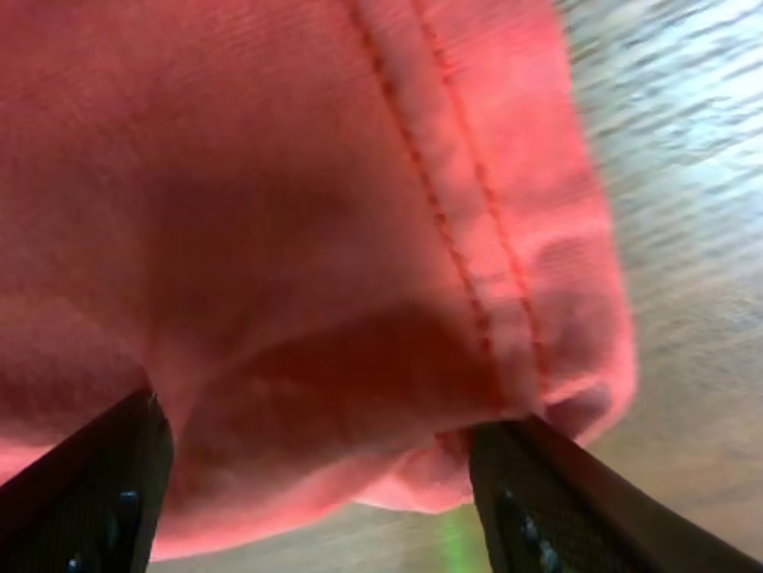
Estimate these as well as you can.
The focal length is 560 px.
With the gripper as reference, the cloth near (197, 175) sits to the left.
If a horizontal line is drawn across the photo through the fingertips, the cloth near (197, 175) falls above it.
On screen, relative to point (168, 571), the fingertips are higher.
